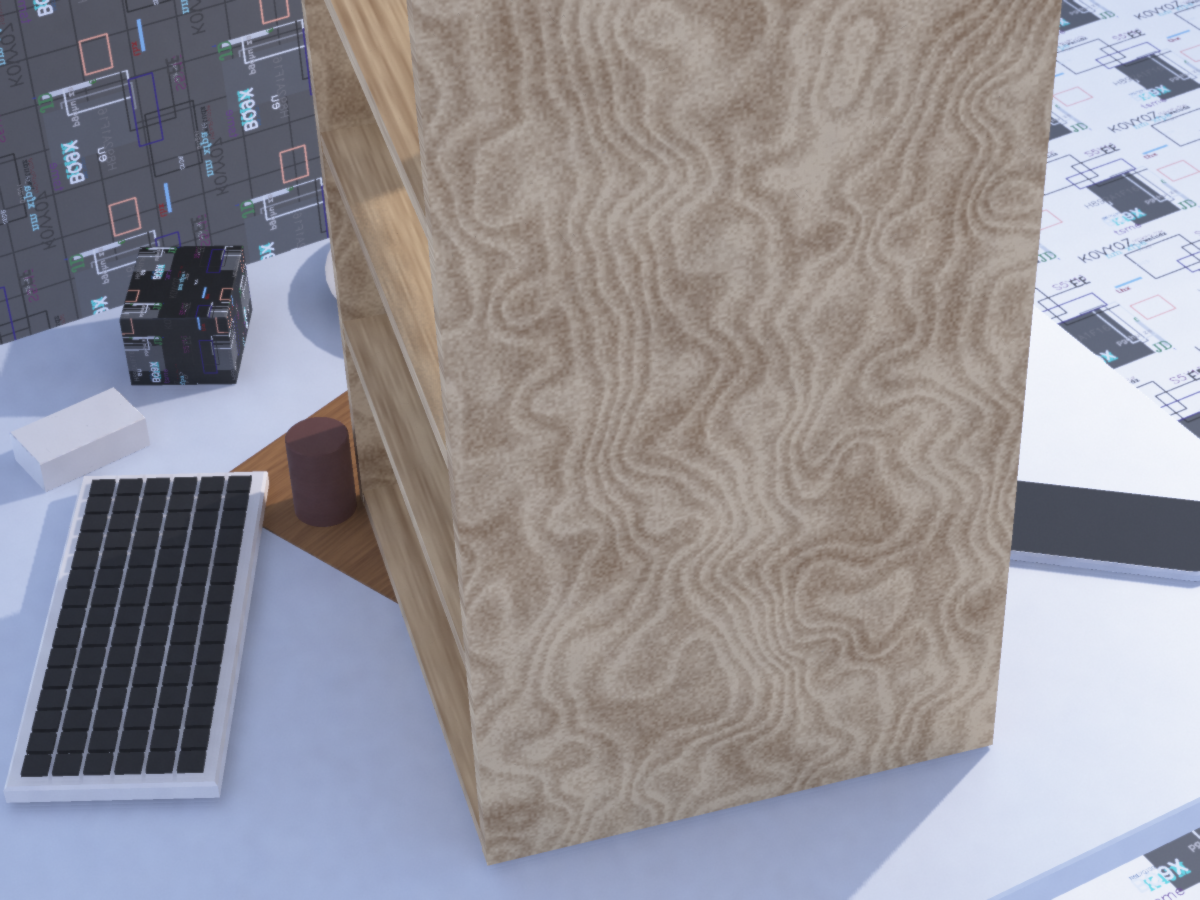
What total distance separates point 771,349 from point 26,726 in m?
0.561

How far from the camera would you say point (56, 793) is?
152.2 cm

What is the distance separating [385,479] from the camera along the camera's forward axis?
5.683 feet

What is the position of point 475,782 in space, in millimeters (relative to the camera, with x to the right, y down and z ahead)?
(-75, 200, 1513)

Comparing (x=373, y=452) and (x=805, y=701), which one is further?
(x=373, y=452)

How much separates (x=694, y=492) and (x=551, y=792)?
0.724ft

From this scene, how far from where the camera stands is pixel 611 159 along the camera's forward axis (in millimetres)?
1204

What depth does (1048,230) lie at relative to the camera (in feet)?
11.484

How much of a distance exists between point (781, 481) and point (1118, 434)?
49.8 centimetres

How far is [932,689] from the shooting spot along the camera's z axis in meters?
1.496

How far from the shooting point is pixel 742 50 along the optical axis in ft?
3.897

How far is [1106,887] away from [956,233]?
142.9cm

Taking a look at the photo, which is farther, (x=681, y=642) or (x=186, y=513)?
(x=186, y=513)

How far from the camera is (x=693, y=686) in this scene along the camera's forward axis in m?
1.437

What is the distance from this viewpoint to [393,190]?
149.9cm

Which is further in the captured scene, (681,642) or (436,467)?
(436,467)

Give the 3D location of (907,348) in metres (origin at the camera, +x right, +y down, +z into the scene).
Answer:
(0.163, -0.054, 1.329)

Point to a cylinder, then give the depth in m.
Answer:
[321, 471], 1.692 m

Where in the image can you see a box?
(186, 315)
